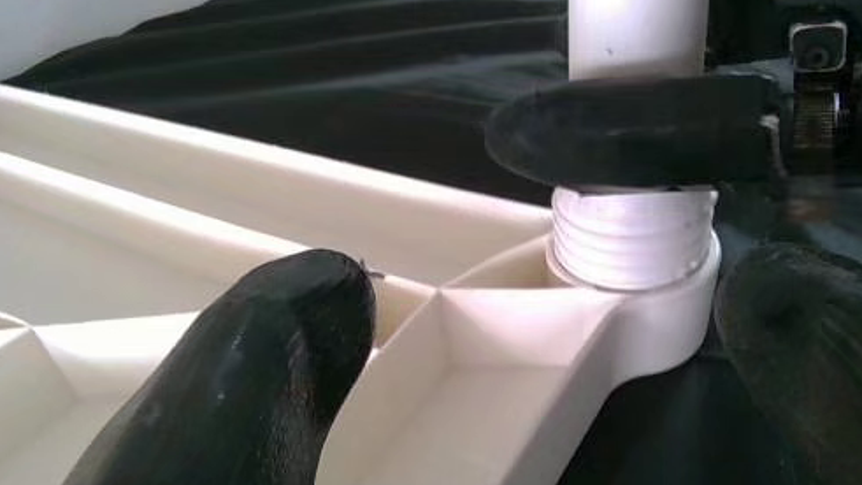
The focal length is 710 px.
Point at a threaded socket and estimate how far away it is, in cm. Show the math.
Position in the image: (632, 232)
Opposite edges: (550, 238), (711, 240)
Apparent span = √((711 − 550)² + (240 − 238)²) = 161 px
Real span ≈ 4.8 cm
Distance from the camera = focal length × real span / apparent span = 710 × 4.8 / 161 = 21.2 cm
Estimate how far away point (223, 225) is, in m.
0.26
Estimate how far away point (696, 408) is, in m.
0.22
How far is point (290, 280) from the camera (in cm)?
8.5
